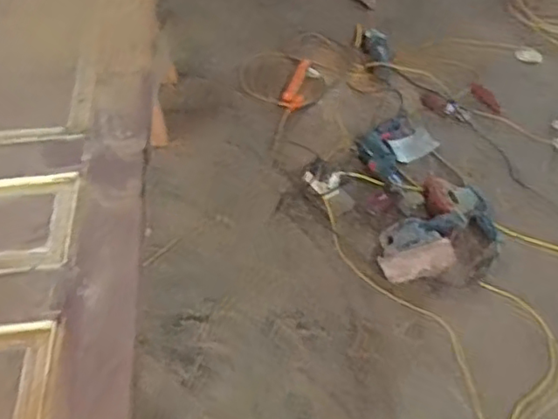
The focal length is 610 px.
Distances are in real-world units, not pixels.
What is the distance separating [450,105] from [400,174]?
1.446 ft

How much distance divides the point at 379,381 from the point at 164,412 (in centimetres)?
51.6

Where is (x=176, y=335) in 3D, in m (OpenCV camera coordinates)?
(-0.263, 0.318, 1.595)

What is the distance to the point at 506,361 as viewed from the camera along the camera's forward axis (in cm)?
155.5

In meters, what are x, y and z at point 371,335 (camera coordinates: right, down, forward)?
(0.233, 0.313, 1.592)

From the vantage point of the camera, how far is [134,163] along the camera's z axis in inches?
35.96

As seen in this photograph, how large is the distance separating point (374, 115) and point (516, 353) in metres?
0.865

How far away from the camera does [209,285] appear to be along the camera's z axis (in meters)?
1.760

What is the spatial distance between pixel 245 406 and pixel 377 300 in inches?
17.15

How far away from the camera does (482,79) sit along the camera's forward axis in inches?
86.09

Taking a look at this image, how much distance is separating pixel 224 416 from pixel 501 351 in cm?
69.6

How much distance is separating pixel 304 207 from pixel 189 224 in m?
0.354

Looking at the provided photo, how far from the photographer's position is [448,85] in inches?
85.62

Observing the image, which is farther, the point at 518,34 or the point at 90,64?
the point at 518,34

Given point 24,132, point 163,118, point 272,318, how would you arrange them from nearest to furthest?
point 24,132
point 272,318
point 163,118

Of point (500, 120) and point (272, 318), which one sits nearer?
point (272, 318)

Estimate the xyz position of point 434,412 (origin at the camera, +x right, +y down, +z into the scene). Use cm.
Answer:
(36.0, 46.5, 148.9)

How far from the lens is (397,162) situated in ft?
6.237

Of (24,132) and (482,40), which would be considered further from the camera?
(482,40)

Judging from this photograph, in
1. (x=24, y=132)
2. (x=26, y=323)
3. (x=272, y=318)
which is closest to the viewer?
(x=26, y=323)

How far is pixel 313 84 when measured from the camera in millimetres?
2156

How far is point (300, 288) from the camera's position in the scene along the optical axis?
5.478 feet

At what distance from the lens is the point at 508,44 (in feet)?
7.601
